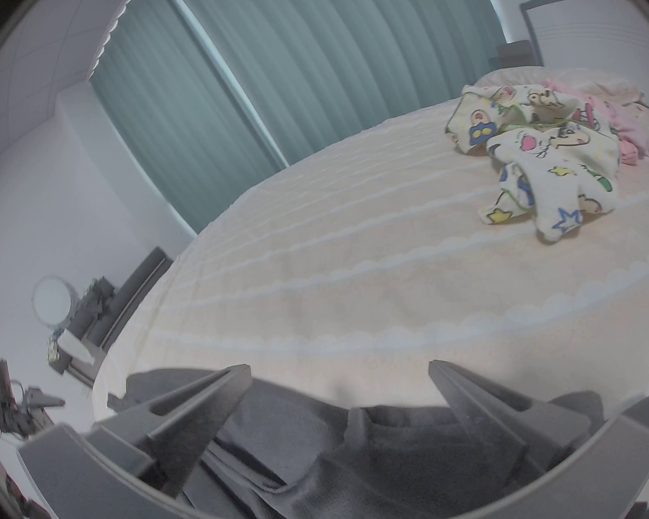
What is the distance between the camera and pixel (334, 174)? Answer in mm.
501
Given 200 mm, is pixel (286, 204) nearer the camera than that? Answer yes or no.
no
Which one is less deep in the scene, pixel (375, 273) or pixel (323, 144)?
pixel (375, 273)
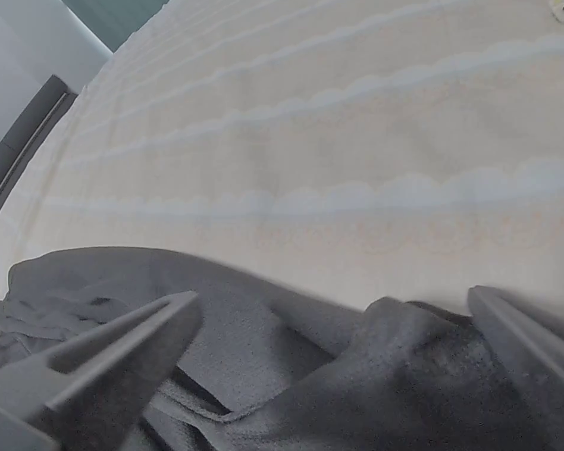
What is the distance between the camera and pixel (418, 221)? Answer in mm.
118
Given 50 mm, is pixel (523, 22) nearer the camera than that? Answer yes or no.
no
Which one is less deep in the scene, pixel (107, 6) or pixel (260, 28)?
pixel (260, 28)
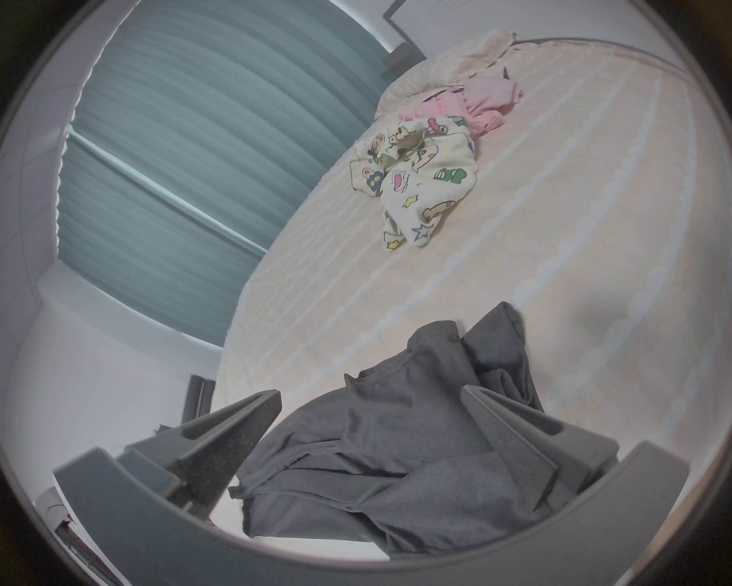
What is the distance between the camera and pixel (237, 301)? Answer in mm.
1871
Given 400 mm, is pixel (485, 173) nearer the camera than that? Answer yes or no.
yes
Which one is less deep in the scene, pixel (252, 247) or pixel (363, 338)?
pixel (363, 338)
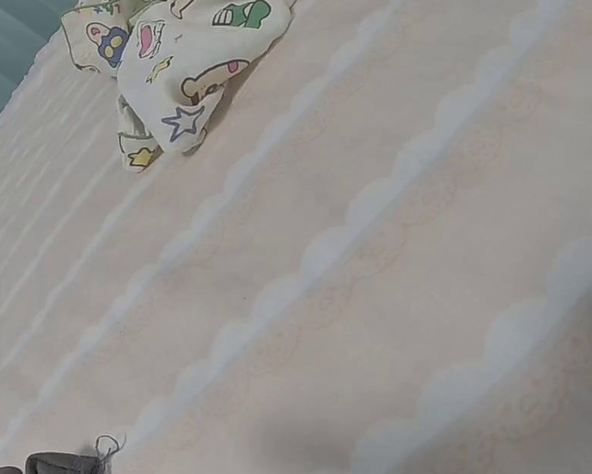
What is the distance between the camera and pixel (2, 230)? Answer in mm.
434
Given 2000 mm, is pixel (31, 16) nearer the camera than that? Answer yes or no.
yes
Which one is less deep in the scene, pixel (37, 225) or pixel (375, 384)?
pixel (375, 384)
